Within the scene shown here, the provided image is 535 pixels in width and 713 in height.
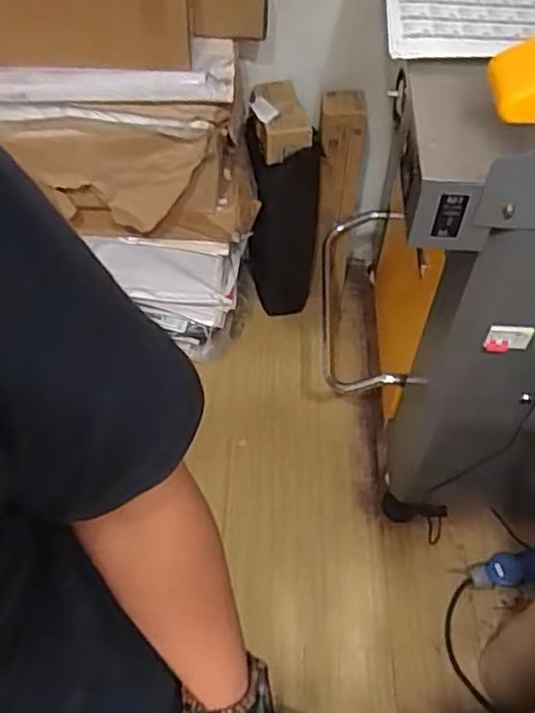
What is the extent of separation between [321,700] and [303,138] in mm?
1158

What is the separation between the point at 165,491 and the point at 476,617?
1201mm

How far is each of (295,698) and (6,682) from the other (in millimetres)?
1204

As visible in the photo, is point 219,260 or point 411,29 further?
point 219,260

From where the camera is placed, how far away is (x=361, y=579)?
1456 millimetres

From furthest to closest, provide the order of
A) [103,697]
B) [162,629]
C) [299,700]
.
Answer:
[299,700], [162,629], [103,697]

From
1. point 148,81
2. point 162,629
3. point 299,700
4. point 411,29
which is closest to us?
point 162,629

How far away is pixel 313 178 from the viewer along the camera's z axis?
1545 mm

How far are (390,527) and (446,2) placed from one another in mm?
1062

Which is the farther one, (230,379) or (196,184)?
(230,379)

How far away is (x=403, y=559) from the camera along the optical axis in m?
1.475

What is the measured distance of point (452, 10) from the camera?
3.155ft

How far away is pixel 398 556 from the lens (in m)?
1.482

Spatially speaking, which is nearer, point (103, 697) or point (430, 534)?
point (103, 697)

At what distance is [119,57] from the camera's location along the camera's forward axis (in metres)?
1.254

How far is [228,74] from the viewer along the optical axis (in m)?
1.231

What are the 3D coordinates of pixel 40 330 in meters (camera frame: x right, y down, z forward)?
(-0.081, -0.009, 0.237)

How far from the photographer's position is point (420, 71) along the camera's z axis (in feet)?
3.034

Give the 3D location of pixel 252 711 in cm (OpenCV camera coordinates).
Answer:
(-1.1, 26.2, 48.9)

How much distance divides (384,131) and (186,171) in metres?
0.518

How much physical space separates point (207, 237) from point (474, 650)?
1.038m

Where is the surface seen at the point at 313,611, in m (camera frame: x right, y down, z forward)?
(0.099, 0.552, 1.435)

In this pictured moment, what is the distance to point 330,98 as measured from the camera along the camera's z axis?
59.81 inches
